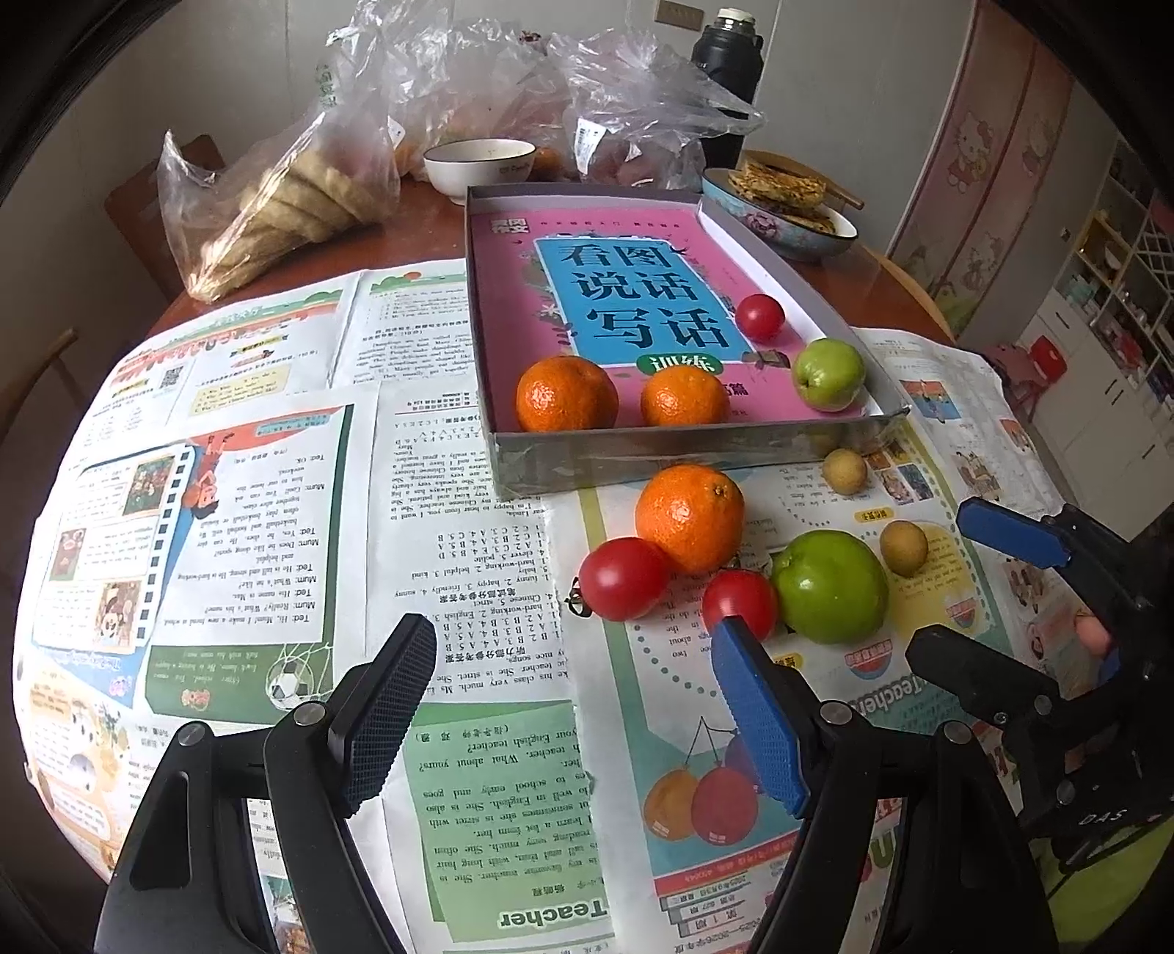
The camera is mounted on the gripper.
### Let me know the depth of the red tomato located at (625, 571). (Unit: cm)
14.9 cm

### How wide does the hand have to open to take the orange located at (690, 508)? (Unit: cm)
4.1 cm

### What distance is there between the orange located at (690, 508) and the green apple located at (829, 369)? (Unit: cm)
12.6 cm

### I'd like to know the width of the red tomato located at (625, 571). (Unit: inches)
1.2 in

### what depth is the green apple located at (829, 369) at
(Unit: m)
0.202 m

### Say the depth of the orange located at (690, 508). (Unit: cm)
15.3 cm

